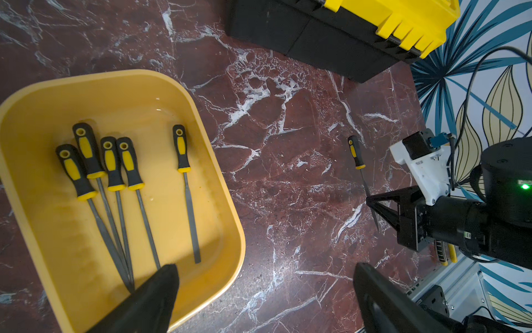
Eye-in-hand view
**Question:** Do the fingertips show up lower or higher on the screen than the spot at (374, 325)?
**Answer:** higher

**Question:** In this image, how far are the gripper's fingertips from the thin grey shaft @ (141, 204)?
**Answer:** about 20.8 centimeters

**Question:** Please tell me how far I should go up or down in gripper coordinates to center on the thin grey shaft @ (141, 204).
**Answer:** down: 5.7 centimeters

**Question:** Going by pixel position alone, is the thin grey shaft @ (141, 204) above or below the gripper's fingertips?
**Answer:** above

